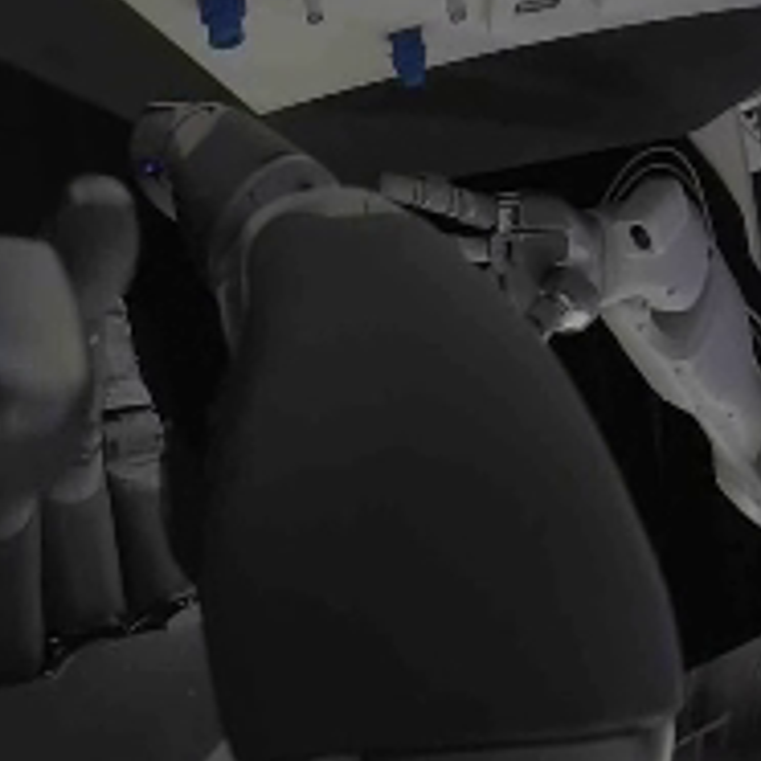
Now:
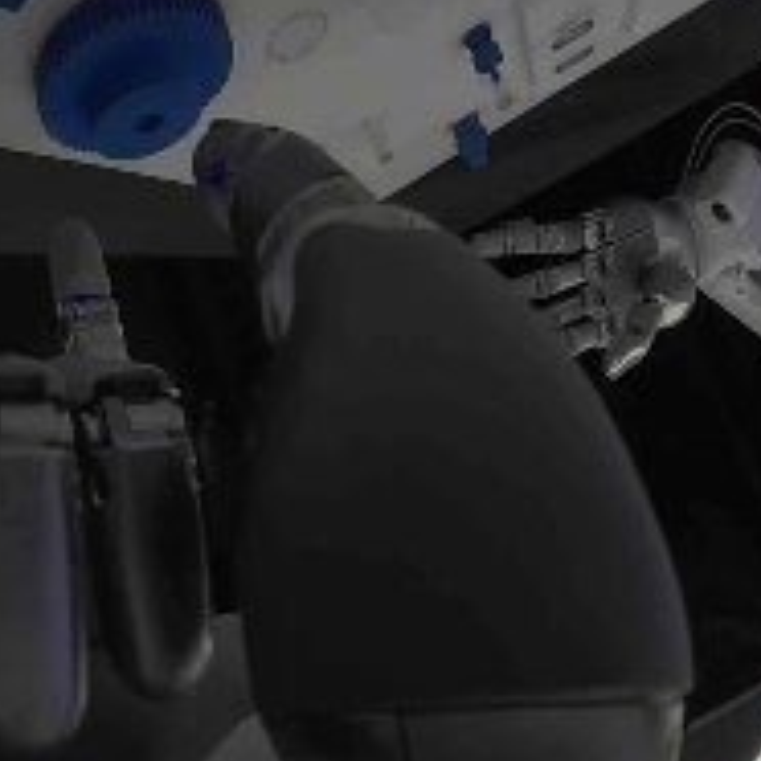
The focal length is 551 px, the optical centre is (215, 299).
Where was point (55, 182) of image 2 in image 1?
out of view
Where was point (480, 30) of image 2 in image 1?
out of view
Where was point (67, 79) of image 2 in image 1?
out of view
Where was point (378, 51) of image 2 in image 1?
out of view
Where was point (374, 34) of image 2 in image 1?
out of view
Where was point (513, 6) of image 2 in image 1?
out of view
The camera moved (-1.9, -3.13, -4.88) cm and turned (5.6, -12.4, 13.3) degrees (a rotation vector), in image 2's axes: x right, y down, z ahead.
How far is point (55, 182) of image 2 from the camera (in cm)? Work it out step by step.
Same point in image 1: out of view, so can't triangulate
Estimated depth ~ 22.0 cm
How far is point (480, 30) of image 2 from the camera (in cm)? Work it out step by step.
Same point in image 1: out of view, so can't triangulate
Estimated depth ~ 21.8 cm
